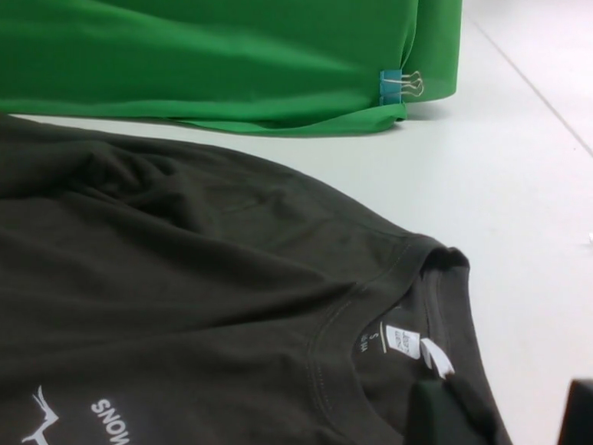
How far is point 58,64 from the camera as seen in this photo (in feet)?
2.142

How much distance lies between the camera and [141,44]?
25.28 inches

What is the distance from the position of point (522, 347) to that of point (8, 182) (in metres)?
0.382

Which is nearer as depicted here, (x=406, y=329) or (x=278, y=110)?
(x=406, y=329)

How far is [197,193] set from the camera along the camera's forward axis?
0.505m

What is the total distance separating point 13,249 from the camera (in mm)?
451

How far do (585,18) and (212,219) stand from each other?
2.806 feet

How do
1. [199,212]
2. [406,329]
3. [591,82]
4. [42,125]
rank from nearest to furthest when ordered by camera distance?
[406,329]
[199,212]
[42,125]
[591,82]

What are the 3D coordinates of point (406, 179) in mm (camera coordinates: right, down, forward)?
(91, -35, 581)

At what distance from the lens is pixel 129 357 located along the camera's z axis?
359 millimetres

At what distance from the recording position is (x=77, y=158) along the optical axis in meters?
0.516

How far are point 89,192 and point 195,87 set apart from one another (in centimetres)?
19.3

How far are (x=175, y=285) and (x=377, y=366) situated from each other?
13.8 cm

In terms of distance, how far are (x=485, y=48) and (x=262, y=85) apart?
403 mm

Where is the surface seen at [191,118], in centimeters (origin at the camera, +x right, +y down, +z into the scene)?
(-10.1, -10.0, 67.0)

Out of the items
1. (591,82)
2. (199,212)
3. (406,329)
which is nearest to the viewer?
(406,329)

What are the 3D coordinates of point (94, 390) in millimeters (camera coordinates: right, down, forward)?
(-102, 86, 345)

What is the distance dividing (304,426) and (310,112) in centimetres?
39.7

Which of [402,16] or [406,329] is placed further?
[402,16]

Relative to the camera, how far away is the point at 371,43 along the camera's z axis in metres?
0.645

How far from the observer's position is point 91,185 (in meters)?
0.519

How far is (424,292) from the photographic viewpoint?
1.401ft

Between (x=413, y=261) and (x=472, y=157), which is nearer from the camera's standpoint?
(x=413, y=261)
